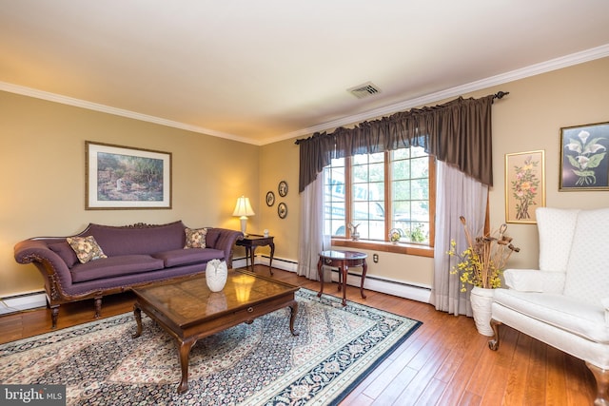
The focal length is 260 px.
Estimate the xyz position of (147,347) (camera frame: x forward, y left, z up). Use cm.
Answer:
(222, 132, -122)

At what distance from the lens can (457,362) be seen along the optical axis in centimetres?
205

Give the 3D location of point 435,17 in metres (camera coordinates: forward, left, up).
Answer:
(1.97, -0.98, 1.38)

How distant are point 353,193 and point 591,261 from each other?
268cm

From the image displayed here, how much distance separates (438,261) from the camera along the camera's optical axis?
10.3 feet

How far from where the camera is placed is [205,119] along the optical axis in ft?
13.9

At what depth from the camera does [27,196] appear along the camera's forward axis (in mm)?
3178

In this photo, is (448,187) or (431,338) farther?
(448,187)

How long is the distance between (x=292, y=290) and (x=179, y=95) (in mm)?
2773

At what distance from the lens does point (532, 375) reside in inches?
75.1

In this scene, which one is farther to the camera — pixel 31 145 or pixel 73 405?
pixel 31 145

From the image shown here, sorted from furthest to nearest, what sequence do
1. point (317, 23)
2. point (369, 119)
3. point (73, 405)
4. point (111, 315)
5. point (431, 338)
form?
1. point (369, 119)
2. point (111, 315)
3. point (431, 338)
4. point (317, 23)
5. point (73, 405)

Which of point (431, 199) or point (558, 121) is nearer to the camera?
point (558, 121)

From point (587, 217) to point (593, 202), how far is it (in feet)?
1.05

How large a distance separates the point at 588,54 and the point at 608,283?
2.03m

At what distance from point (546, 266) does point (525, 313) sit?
639 mm

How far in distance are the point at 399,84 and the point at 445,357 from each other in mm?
2772

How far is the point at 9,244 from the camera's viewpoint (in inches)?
121

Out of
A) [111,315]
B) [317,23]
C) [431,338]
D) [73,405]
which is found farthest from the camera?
[111,315]

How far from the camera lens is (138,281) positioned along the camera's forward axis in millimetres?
3168

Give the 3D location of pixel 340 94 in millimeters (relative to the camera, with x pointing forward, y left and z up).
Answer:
(3334, -451, 1372)

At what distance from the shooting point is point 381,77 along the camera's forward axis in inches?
114

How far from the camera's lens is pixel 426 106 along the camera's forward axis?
3363mm
